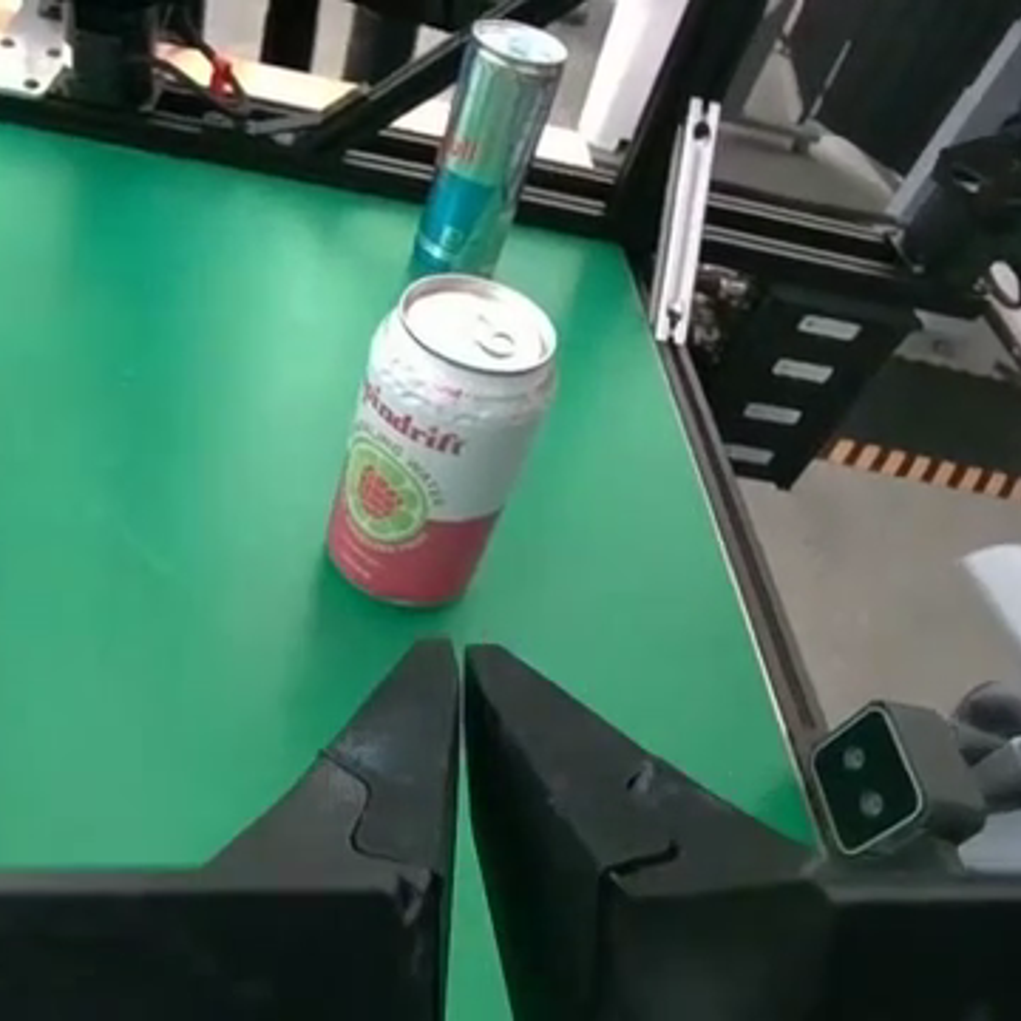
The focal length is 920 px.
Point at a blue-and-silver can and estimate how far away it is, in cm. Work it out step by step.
Position in the image: (517, 55)
Edges: (441, 142), (525, 166)
Span in the image = sqrt((525 - 441)^2 + (166 - 142)^2) = 87 px
Actual span: about 4.9 cm
Distance from the camera = focal length * actual span / span in the image = 920 * 4.9 / 87 = 51.8 cm
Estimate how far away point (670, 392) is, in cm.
53.5
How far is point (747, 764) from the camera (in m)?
0.362
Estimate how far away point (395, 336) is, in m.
0.307
